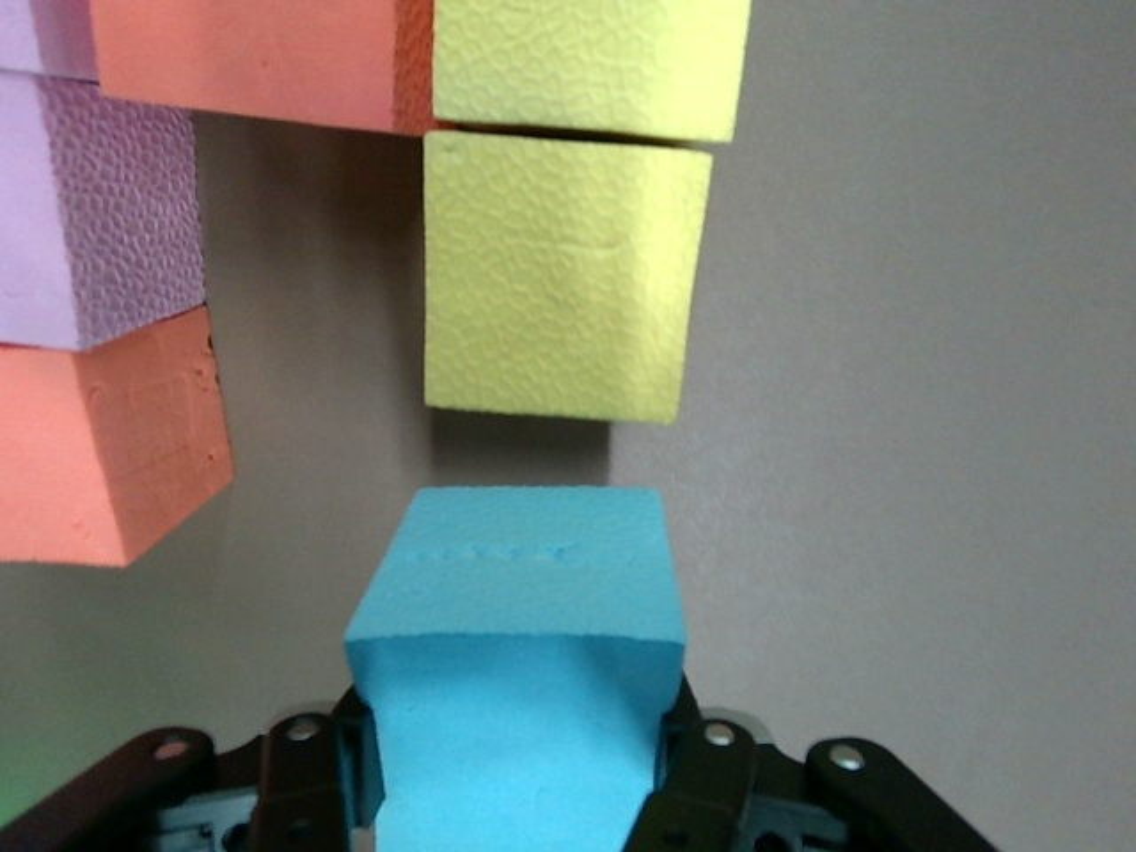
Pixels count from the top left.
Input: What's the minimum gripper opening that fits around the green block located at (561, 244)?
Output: It measures about 0.058 m.
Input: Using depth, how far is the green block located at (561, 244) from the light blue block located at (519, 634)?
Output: Looks like 0.082 m.
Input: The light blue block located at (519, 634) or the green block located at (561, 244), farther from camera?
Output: The green block, I'd say.
